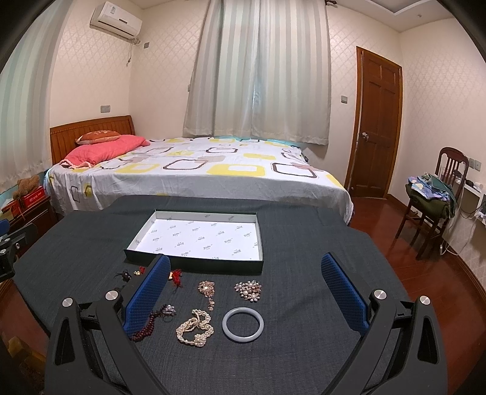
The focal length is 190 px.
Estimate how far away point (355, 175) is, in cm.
209.8
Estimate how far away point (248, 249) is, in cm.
45.2
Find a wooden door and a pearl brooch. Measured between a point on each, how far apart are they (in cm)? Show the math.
Wooden door: at (377, 128), depth: about 179.7 cm
Pearl brooch: at (248, 290), depth: about 33.0 cm
Difference in the image plane: about 202.2 cm
Depth difference = 179.7 - 33.0 = 146.7 cm
Straight-line distance = sqrt(difference in the image plane^2 + depth difference^2) = sqrt(202.2^2 + 146.7^2) = 249.8 cm
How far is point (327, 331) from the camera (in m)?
0.243
